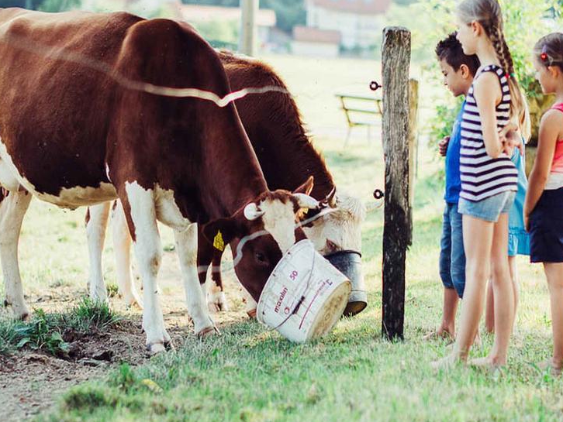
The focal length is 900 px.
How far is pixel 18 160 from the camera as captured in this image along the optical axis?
21.3 ft

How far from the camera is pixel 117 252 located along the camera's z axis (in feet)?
24.5

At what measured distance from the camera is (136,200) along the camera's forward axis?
5828mm

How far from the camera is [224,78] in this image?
6.03 m

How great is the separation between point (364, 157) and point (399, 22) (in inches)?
1158

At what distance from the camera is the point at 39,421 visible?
3915mm

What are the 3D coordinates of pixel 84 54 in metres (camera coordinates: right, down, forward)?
(-1.36, -1.09, 6.23)

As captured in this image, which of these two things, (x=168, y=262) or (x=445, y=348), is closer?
(x=445, y=348)

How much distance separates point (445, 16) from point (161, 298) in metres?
7.17

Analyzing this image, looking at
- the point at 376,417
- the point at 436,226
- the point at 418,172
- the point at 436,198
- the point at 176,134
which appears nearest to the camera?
the point at 376,417

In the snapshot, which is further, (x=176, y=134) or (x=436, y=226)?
(x=436, y=226)

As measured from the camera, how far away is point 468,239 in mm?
4707

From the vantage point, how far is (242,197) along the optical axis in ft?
18.5

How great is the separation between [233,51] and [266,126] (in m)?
1.15

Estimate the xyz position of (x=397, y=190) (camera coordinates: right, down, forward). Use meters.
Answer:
(0.71, -0.12, 5.48)

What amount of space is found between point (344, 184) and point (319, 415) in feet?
35.0

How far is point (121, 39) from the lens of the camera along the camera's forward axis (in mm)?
6184

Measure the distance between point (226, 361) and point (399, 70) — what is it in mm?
2052

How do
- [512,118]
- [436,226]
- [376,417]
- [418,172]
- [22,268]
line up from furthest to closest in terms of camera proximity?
[418,172], [436,226], [22,268], [512,118], [376,417]

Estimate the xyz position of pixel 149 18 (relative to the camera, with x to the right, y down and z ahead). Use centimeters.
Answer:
(-92, -133, 621)

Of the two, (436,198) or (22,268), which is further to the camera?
(436,198)

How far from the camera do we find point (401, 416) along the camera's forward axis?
3.89 meters

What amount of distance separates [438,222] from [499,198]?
7.09 meters
